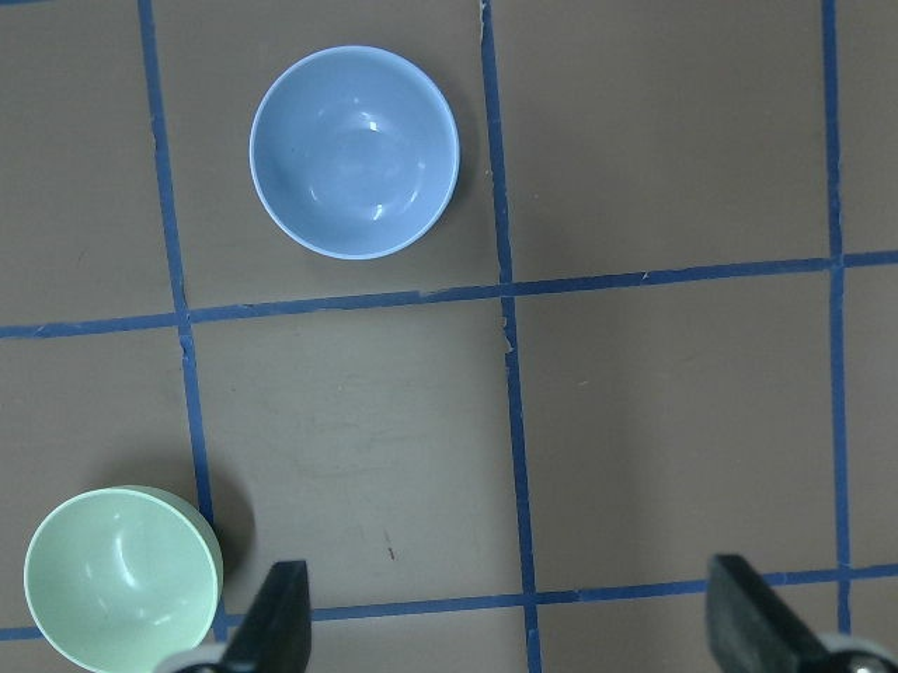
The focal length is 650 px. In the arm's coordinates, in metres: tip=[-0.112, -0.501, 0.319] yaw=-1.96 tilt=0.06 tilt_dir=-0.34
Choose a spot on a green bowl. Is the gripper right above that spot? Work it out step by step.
Green bowl: at (122, 561)
Where the gripper would land: (474, 393)
Offset right in the image ≈ -0.270 m
Offset up in the image ≈ -0.125 m
Image right, in the arm's axes = (cos(yaw), sin(yaw)) = (cos(-1.96), sin(-1.96)) = (-0.379, -0.925)
Image up, in the arm's axes = (-sin(yaw), cos(yaw)) = (0.925, -0.379)
Move = offset right × image right + offset up × image up = -0.270 × (-0.379, -0.925) + (-0.125) × (0.925, -0.379) = (-0.013, 0.297) m
Goal = tip + move = (-0.112, -0.501) + (-0.013, 0.297) = (-0.125, -0.204) m
Length of the move = √((-0.013)² + 0.297²) = 0.297 m
Lined up (within 0.02 m)? 0.297 ≥ 0.02, so no
